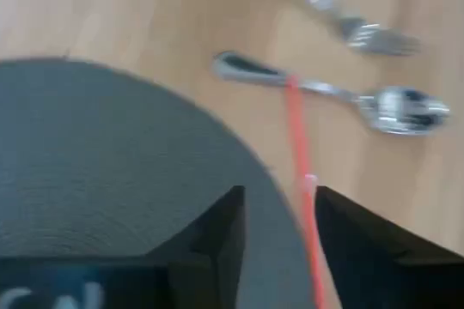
**Question:** Is the pointing axis of your fingers within 4.9 centimetres of the fork near x=366, y=34? (yes/no)
**Answer:** No

**Question:** Is the pointing axis of your fingers within 2 centimetres of the thin red stick near x=302, y=163? (yes/no)
**Answer:** No

**Question:** Quick one: fingertip distance to the silver spoon near x=399, y=111 (centimetres)? Round it. Say it as you would aloud.
**Answer:** Eighteen centimetres

**Question:** What advance is still needed to bring the fingertips level with the thin red stick near x=302, y=163 (centimetres)? Round it. Say it as you would aloud.
**Answer:** Ten centimetres

